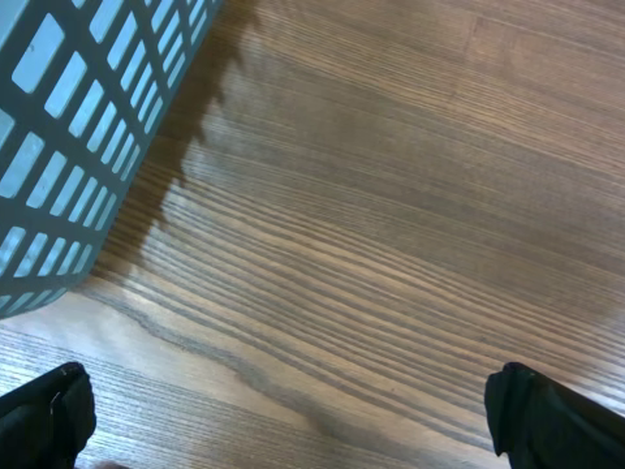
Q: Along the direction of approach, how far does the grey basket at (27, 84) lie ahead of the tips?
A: The grey basket at (27, 84) is 8.6 centimetres ahead.
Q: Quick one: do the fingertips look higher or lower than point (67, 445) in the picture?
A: The fingertips are higher in the picture.
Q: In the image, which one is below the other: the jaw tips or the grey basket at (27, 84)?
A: In the image, the jaw tips are below the grey basket at (27, 84).
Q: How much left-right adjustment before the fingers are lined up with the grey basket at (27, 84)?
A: Probably 9.5 centimetres to the left.
